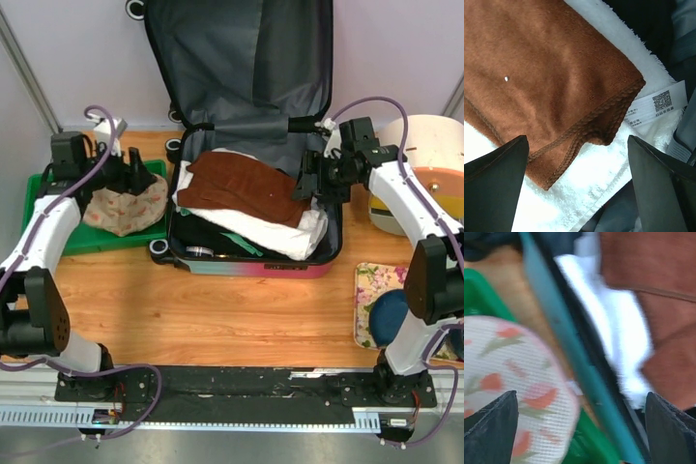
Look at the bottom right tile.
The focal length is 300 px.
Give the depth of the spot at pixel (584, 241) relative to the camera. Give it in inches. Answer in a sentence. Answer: The distance from the camera to the spot at pixel (584, 241) is 12 in.
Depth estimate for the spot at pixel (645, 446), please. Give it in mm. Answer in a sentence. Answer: The estimated depth of the spot at pixel (645, 446) from the camera is 227 mm.
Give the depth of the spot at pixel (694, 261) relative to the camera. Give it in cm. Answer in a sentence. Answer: The estimated depth of the spot at pixel (694, 261) from the camera is 26 cm.
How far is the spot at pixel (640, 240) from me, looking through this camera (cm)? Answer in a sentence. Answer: Looking through the camera, the spot at pixel (640, 240) is about 26 cm away.
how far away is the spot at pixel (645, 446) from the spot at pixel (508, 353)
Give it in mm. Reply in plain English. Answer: Straight-line distance, the spot at pixel (508, 353) to the spot at pixel (645, 446): 127 mm.
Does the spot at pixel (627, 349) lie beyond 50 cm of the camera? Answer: Nope.
